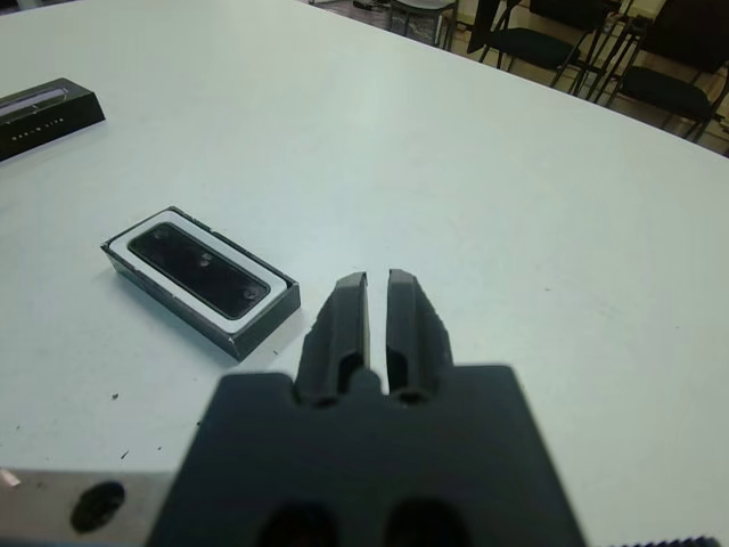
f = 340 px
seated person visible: 0
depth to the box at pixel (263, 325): 183 mm
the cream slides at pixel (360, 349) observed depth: not in view
